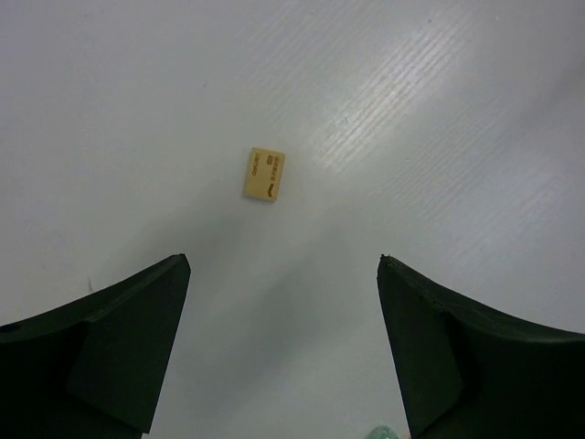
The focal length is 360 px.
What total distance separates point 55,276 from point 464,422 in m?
0.279

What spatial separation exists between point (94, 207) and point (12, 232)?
64 mm

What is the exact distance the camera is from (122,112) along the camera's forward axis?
0.243 meters

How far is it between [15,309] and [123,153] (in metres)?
0.144

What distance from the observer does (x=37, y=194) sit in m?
0.251

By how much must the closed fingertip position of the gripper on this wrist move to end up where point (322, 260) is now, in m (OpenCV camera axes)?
(0.025, 0.010, 0.108)

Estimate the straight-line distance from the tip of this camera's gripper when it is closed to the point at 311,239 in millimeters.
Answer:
107

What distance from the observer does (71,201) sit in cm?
25.1

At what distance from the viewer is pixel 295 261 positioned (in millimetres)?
257

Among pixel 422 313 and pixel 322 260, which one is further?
pixel 322 260

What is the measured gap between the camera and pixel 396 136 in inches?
9.65

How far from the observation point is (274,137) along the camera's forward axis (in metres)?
0.245

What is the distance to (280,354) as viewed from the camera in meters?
0.267

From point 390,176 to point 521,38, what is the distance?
0.408ft

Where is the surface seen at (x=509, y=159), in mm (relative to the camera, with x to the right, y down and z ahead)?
(149, -42, 247)

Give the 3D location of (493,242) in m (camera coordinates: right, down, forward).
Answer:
(0.141, 0.016, 0.255)

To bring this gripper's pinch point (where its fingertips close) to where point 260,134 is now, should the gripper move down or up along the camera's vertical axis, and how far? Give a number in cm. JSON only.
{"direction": "up", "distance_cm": 7.7}

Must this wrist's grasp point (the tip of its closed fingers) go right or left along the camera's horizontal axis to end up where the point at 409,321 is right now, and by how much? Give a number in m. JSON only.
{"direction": "right", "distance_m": 0.041}

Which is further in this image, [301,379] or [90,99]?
[301,379]

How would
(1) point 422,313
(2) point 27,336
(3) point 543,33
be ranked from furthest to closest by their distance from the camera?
1. (3) point 543,33
2. (1) point 422,313
3. (2) point 27,336

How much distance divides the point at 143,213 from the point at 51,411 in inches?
7.77

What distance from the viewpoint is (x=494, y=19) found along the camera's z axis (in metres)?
0.235

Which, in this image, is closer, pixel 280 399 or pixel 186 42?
pixel 186 42

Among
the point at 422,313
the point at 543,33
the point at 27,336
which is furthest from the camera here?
the point at 543,33

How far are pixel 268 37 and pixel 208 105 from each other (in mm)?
60

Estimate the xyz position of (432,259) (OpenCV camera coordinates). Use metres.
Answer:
(0.098, 0.028, 0.257)

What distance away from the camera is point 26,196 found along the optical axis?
25.1cm
